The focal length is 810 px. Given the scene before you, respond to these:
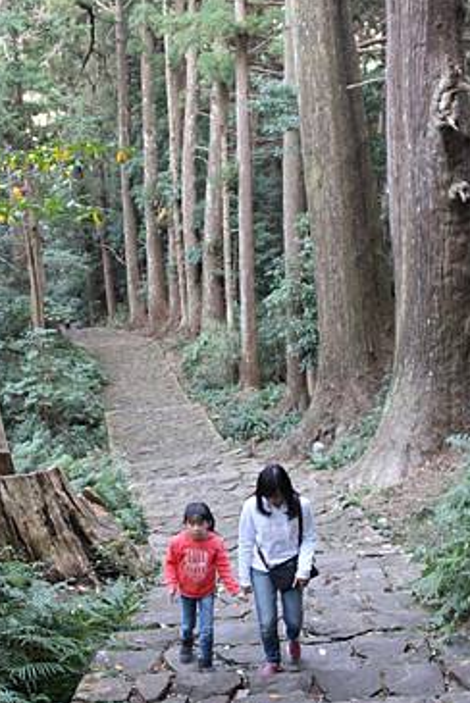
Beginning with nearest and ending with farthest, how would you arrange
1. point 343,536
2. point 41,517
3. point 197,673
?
point 197,673, point 41,517, point 343,536

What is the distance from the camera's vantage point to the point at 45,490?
19.5ft

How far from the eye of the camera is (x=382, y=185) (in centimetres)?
2019

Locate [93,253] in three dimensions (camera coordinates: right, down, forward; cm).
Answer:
(-601, -417, 3380)

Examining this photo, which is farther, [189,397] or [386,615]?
[189,397]

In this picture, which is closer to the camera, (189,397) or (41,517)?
(41,517)

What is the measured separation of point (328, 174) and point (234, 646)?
6.76 metres

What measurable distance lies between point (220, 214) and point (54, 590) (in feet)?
54.9

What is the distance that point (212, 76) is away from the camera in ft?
52.5

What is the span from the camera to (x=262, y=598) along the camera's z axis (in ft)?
14.5

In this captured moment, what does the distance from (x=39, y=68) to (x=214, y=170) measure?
4885mm

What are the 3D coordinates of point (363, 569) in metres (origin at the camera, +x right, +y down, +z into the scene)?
(0.96, 1.64, 6.31)

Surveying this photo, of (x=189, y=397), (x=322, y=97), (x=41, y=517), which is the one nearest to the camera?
(x=41, y=517)

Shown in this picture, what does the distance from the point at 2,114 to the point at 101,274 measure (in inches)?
802

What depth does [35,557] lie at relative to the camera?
18.5 feet

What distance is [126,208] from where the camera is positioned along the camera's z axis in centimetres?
2731

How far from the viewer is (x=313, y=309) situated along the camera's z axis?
13584 mm

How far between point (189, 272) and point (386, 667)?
1938cm

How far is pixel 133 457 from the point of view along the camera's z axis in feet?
48.0

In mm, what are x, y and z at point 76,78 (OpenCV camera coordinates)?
(-6241, -10751, 30796)

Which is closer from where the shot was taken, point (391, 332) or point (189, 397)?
point (391, 332)

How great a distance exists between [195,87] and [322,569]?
17226 mm

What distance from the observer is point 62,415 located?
650 inches
